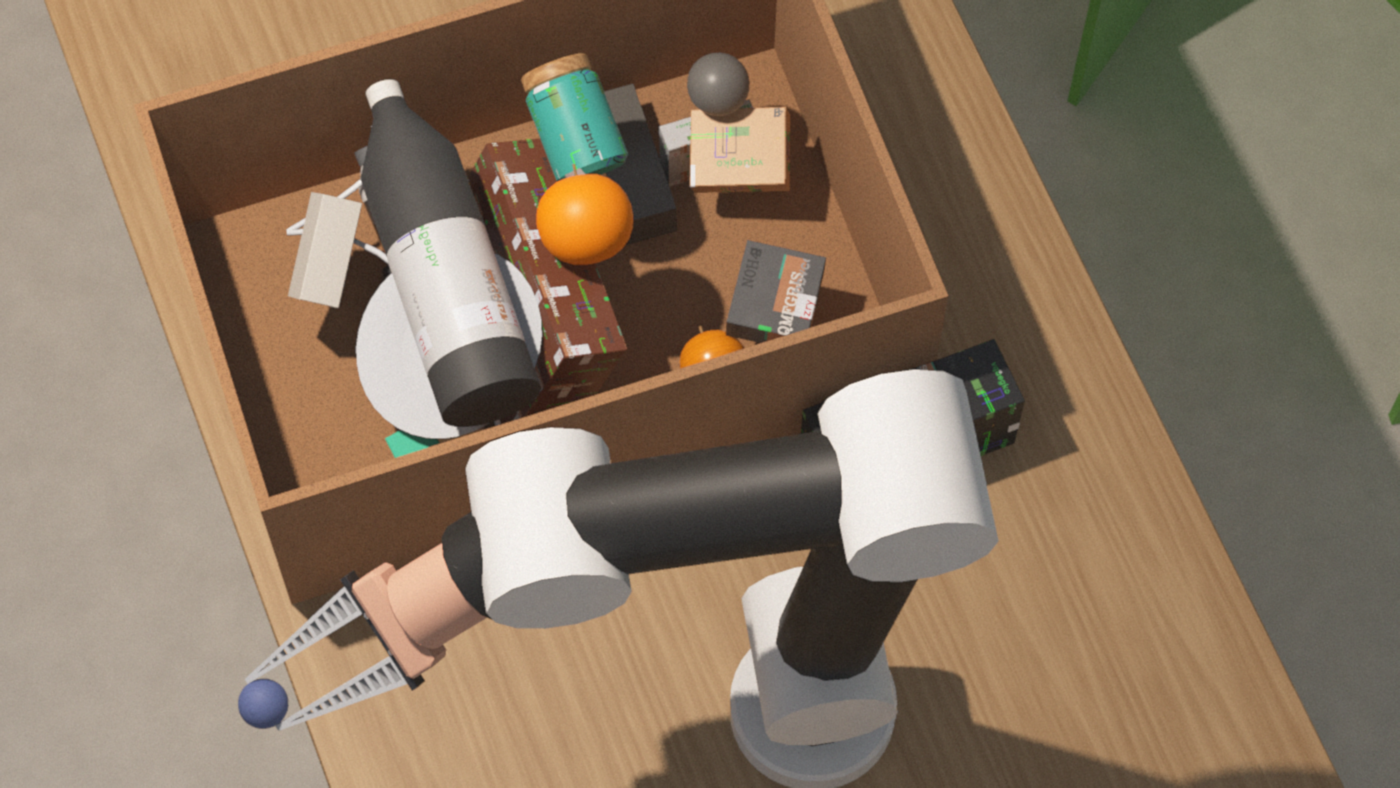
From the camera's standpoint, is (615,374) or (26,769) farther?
(26,769)

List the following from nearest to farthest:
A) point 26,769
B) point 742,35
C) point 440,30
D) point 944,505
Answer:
point 944,505 < point 440,30 < point 742,35 < point 26,769

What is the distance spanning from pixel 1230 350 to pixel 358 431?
4.641 ft

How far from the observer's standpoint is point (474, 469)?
7.747ft

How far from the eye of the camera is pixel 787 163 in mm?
2851

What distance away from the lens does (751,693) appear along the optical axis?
2.696m

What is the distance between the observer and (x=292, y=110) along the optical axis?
2.794 meters

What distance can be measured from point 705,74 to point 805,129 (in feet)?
0.580

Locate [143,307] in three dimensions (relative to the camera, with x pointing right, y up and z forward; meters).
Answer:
(-0.687, 0.107, 3.880)

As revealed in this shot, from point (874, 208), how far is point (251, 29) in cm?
65.1

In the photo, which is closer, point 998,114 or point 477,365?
point 477,365

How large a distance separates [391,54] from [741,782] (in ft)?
2.316

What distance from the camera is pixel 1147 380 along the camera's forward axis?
384.7cm

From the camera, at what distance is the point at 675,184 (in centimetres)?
292.9

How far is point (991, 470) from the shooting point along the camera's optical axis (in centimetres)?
281.9

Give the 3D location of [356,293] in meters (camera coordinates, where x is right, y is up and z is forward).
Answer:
(-0.315, 0.092, 2.884)

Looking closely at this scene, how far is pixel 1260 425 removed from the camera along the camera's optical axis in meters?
3.823
